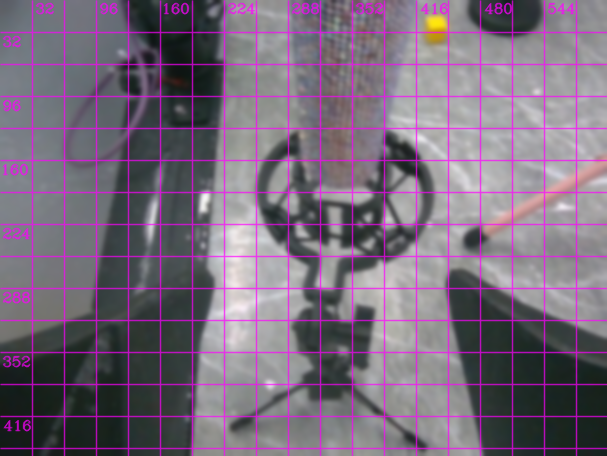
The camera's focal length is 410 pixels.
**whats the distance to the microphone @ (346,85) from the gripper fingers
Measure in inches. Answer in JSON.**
{"value_in": 2.6}

